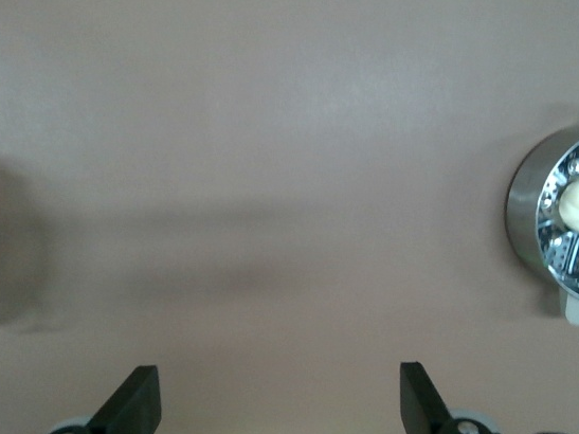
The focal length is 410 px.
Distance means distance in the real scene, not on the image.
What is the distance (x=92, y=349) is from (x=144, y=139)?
32.6 cm

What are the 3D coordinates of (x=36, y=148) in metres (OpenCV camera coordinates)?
(-0.347, -0.094, 0.575)

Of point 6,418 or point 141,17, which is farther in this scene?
point 6,418

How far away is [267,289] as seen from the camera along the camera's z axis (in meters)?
0.600

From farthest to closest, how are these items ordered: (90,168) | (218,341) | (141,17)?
(218,341) > (90,168) > (141,17)

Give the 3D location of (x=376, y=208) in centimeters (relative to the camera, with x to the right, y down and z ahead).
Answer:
(12.3, -1.3, 57.5)

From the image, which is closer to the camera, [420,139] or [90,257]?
[420,139]

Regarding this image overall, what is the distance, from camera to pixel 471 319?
0.600 m

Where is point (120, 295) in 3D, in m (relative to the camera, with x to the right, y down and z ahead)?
(-0.247, 0.116, 0.608)

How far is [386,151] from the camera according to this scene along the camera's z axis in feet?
1.842

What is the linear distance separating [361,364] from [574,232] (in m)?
0.368

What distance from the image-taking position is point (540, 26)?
527mm

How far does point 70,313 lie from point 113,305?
0.219 feet

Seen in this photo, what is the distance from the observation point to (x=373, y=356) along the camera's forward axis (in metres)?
0.614

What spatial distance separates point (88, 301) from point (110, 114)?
0.890ft

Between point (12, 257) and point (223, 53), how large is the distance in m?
0.420

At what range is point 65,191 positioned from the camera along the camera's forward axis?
0.584m

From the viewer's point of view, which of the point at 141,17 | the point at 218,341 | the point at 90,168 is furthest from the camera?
the point at 218,341

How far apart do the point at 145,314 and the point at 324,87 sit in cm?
41.6

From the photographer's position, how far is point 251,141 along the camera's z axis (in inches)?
22.22

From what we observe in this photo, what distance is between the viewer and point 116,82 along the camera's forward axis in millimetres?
556

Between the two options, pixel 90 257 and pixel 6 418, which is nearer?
pixel 90 257

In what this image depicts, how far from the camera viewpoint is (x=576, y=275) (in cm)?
58.1
